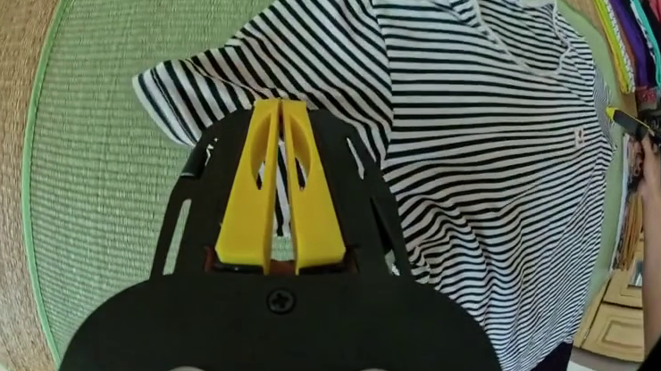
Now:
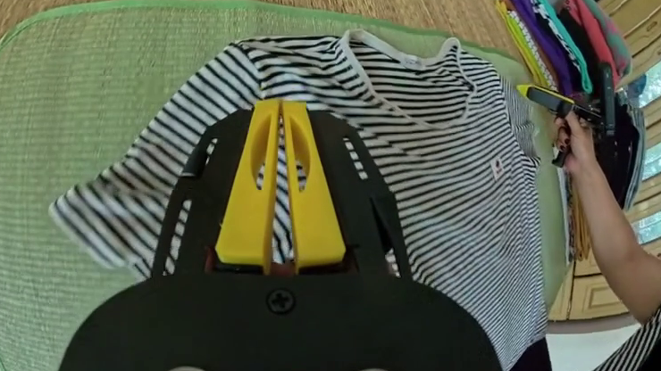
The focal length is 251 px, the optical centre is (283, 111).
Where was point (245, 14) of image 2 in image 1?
out of view
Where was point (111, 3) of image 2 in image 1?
out of view
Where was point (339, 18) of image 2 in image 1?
out of view
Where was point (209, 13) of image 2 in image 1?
out of view
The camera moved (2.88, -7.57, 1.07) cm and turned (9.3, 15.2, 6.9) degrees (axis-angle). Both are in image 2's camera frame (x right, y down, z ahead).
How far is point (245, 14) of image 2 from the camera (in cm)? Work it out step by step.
Match in image 1: out of view, so can't triangulate
Depth by eye ≈ 23.2 cm
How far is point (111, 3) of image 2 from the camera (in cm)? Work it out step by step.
Match in image 1: out of view, so can't triangulate
Depth by eye ≈ 19.4 cm
